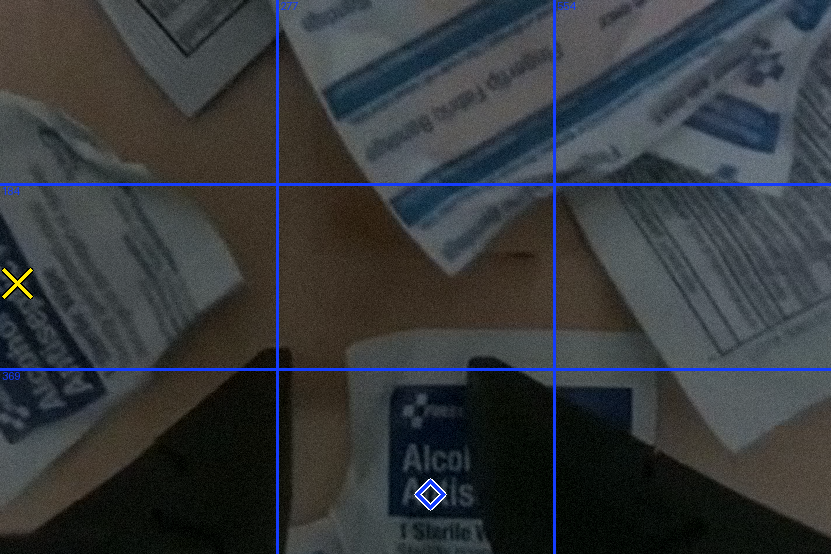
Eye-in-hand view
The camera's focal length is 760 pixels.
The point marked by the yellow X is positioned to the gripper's left.
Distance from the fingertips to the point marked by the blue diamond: 1.6 cm.
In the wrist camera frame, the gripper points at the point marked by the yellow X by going up.
